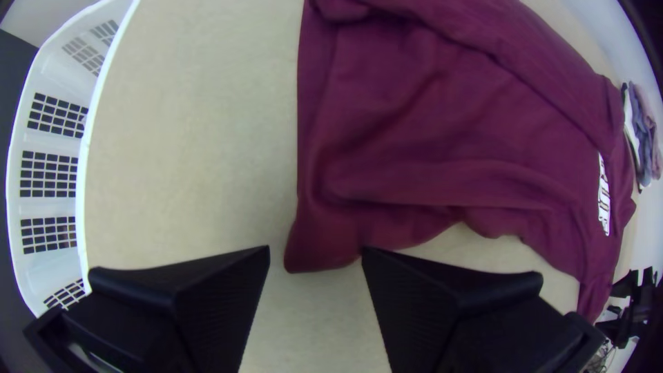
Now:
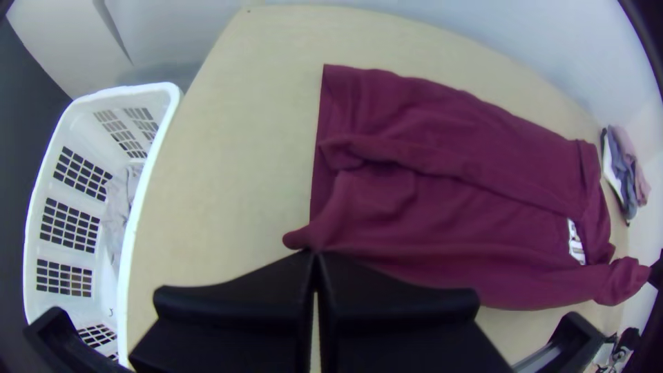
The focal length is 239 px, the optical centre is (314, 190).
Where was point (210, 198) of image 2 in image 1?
[167, 78]
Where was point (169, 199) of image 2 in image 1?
[122, 95]
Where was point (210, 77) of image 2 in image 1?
out of view
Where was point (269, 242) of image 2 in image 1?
[239, 120]
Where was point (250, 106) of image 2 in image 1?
out of view
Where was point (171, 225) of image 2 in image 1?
[123, 124]
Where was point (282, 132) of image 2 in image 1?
out of view
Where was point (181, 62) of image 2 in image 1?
out of view
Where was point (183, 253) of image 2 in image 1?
[134, 155]
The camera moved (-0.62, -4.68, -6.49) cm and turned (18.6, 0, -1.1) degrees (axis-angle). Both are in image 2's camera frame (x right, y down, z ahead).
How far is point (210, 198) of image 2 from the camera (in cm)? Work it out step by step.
In image 1: (167, 78)
Lens distortion: too large to triangulate
Estimated depth ≈ 23.1 cm
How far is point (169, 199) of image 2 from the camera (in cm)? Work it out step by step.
In image 1: (122, 95)
Lens distortion: too large to triangulate
Estimated depth ≈ 23.1 cm
